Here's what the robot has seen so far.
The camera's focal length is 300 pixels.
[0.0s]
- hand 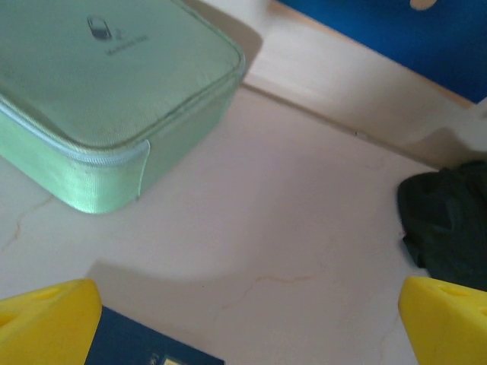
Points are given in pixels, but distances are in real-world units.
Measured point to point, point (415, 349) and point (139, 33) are 0.33 m apart.
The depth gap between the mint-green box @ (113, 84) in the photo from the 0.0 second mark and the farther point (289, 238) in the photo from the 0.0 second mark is 0.10 m.
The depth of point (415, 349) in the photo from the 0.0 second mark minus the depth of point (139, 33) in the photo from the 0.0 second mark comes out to -0.22 m.
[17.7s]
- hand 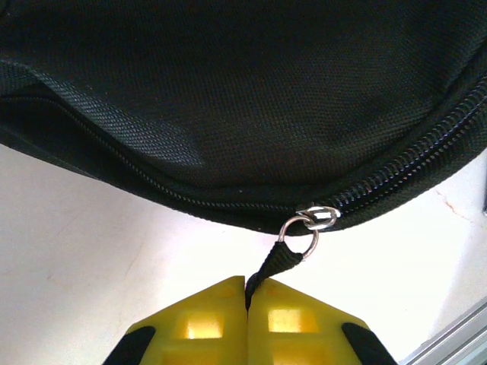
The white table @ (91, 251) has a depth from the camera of 0.19 m.
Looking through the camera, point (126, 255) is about 0.19 m away.
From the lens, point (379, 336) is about 0.27 m away.
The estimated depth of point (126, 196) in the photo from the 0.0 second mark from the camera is 0.28 m.
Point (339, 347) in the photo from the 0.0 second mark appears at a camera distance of 0.30 m.
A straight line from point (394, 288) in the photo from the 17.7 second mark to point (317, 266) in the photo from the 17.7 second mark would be 0.08 m long.
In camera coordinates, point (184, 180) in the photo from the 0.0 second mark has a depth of 0.34 m.
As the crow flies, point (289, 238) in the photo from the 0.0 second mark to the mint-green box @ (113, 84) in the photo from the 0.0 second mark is 0.24 m.
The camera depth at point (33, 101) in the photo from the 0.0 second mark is 0.21 m.
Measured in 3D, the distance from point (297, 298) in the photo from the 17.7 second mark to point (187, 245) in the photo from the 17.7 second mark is 0.13 m.
